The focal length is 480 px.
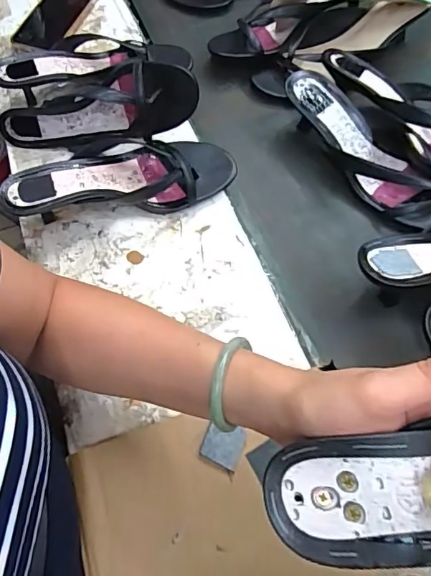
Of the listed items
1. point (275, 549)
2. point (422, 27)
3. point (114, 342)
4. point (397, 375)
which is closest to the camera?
point (397, 375)

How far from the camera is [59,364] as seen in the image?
38.8 cm

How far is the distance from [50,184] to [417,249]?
370mm

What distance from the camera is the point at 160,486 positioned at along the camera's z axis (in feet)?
1.440

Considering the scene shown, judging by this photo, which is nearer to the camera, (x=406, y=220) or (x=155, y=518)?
(x=155, y=518)

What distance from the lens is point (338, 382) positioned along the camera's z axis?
292 millimetres

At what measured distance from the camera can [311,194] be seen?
22.84 inches

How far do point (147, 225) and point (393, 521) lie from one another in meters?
0.343

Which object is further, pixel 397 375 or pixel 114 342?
pixel 114 342

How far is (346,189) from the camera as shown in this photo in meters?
0.580

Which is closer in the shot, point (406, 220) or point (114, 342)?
point (114, 342)

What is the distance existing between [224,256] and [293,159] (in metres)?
0.171

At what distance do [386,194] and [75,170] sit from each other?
1.135ft

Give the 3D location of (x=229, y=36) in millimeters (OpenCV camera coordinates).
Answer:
(20, -358, 643)

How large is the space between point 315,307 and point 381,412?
0.262 m

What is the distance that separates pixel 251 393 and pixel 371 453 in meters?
0.069

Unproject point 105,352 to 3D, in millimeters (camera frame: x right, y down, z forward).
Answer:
(-82, 42, 360)

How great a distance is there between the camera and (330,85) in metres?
0.557

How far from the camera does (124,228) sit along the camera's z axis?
1.726 feet

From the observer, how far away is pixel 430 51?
2.205 feet

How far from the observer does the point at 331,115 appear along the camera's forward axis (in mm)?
557

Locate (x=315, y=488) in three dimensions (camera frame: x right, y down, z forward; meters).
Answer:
(0.048, 0.099, 0.296)

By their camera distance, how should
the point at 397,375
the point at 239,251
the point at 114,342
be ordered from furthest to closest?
1. the point at 239,251
2. the point at 114,342
3. the point at 397,375
